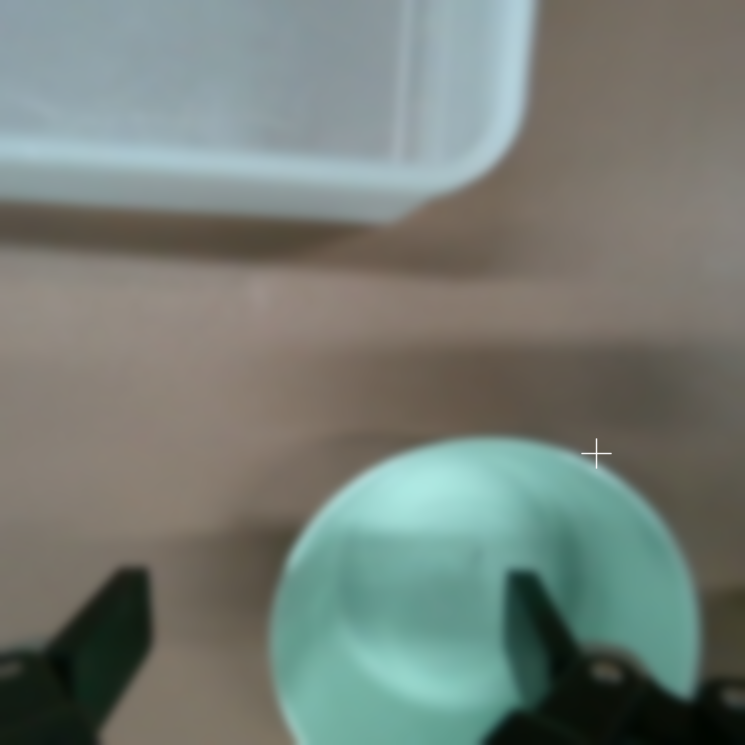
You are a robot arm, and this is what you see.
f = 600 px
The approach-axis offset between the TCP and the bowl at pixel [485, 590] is 0.047m.
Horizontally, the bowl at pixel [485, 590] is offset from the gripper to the right.
